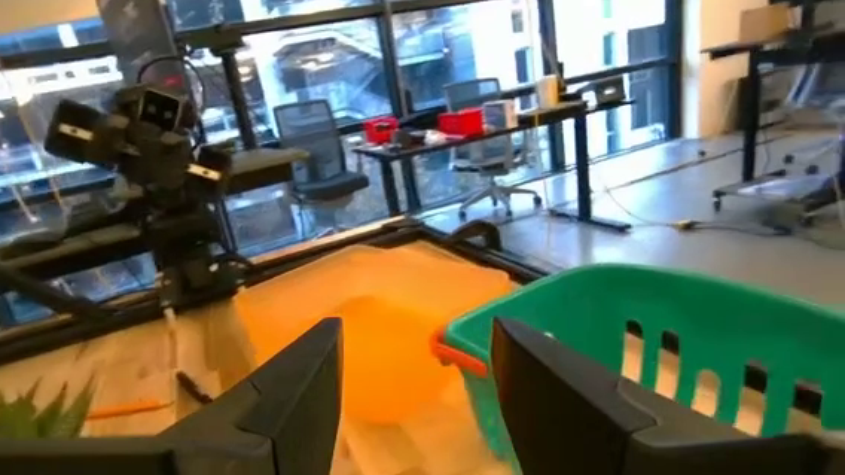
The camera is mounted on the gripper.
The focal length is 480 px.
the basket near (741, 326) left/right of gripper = right
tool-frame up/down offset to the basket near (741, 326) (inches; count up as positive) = -3.4
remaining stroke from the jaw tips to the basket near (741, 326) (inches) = 6.3
